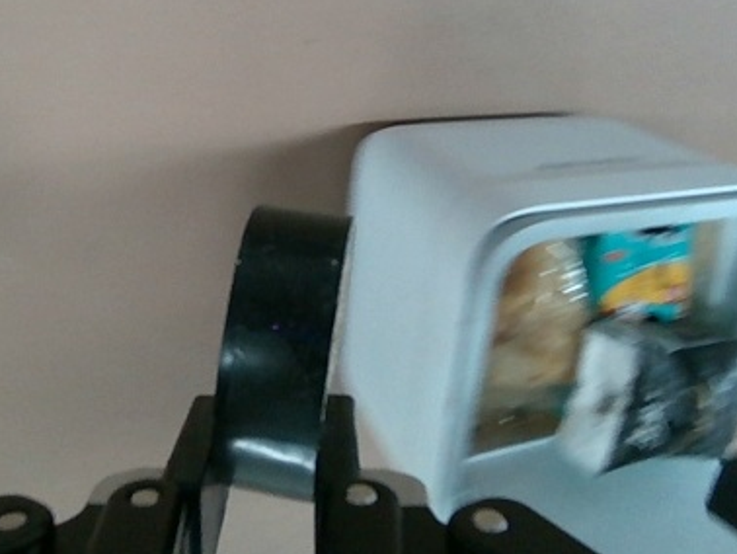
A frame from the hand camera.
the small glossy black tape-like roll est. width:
19 millimeters.
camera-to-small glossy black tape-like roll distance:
136 millimeters.
